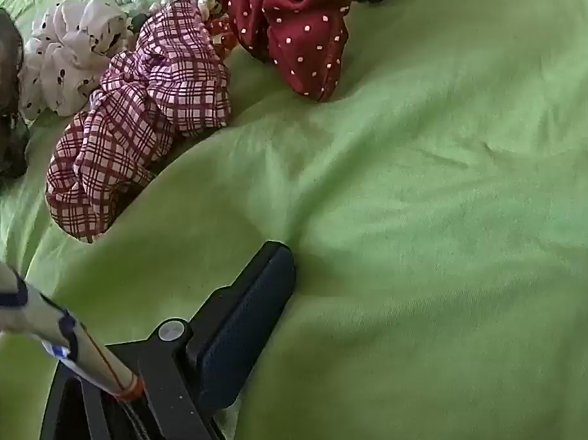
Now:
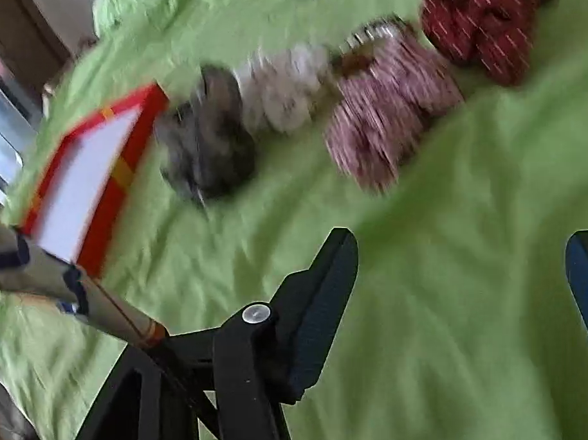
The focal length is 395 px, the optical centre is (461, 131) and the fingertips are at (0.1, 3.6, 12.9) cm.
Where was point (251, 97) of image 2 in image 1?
[36, 64]
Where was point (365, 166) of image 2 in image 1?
[64, 199]
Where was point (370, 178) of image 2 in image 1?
[68, 219]
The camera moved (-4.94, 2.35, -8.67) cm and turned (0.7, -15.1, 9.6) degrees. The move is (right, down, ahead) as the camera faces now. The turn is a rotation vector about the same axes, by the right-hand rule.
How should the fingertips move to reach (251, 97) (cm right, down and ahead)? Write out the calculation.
In image 1: (36, 64)
Lens distortion: too large to triangulate
Depth by eye ≈ 25.5 cm
Right of the camera ≈ -15.2 cm
Down from the camera ≈ -2.4 cm
From the fingertips = (right, down, depth) - fingertips = (-15.2, -2.4, 25.5) - (0.1, 3.6, 12.9) = (-15.3, -6.0, 12.6) cm
Is that point where the fingertips would close? no
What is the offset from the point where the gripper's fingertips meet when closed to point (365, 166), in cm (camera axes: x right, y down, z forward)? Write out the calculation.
In image 1: (64, 199)
Lens distortion: too large to triangulate
Depth by eye ≈ 19.3 cm
Right of the camera = (x - centre x) × depth / focal length = (365 - 461) × 19.3 / 395 = -4.7 cm
Down from the camera = (y - centre y) × depth / focal length = (166 - 131) × 19.3 / 395 = 1.7 cm
From the fingertips = (right, down, depth) - fingertips = (-4.7, 1.7, 19.3) - (0.1, 3.6, 12.9) = (-4.8, -1.9, 6.4) cm
Is that point where the fingertips would close? no
